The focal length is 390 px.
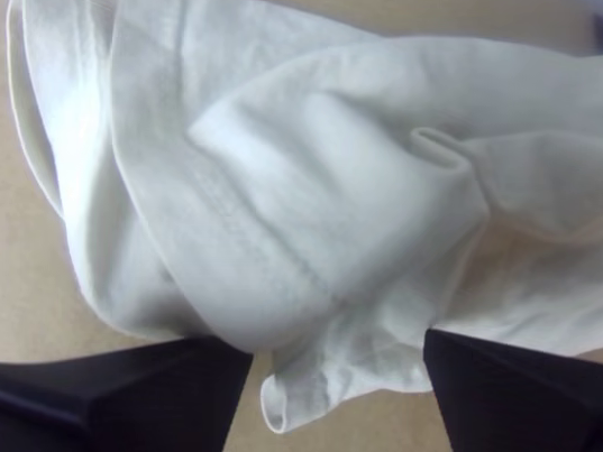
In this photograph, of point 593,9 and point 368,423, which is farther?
point 593,9

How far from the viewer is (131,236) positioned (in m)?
0.10

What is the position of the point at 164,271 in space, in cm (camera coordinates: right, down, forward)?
(-3.7, 1.2, 10.0)

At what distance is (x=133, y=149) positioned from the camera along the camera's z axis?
0.10 meters

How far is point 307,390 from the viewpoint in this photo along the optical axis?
0.12 m

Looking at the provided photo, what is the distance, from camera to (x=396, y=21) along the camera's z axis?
17.9cm

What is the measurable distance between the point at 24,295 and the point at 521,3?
1.279 ft

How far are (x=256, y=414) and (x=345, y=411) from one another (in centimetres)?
3.7

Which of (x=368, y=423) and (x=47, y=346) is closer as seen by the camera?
(x=47, y=346)

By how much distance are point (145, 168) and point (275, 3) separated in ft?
0.32

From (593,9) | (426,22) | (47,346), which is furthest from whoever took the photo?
(593,9)

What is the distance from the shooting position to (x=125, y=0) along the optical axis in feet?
0.38

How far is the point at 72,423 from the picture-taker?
3.8 centimetres

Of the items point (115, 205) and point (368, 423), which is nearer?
point (115, 205)

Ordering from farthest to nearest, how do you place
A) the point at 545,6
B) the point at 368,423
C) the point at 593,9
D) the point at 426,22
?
1. the point at 593,9
2. the point at 545,6
3. the point at 426,22
4. the point at 368,423

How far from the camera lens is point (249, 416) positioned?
12.3cm

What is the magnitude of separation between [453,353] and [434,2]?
0.684 ft

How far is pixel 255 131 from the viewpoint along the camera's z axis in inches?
4.59

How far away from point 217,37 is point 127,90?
0.128 feet

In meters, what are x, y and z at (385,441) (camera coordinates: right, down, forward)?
(0.035, 0.094, 0.147)

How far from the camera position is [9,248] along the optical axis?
0.315 feet

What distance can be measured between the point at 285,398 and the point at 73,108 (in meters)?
0.12

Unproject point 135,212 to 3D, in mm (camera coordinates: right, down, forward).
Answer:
(-47, -4, 102)
